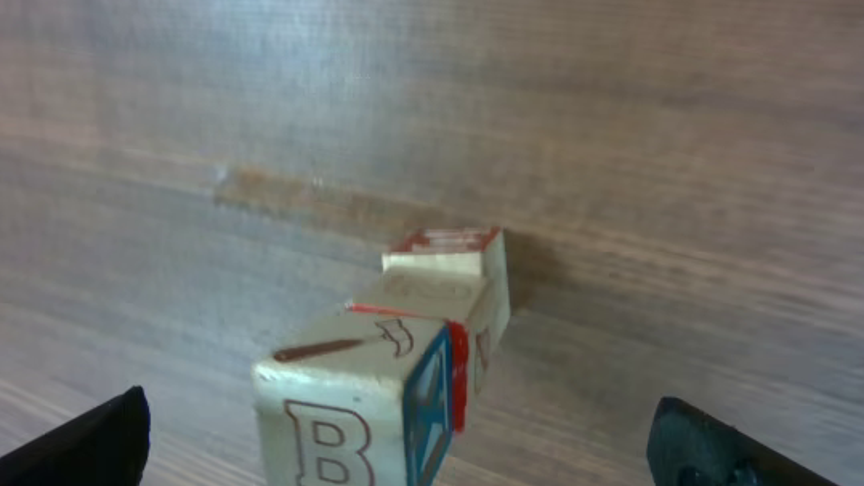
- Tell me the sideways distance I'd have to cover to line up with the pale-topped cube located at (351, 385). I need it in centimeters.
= 0.8 to the left
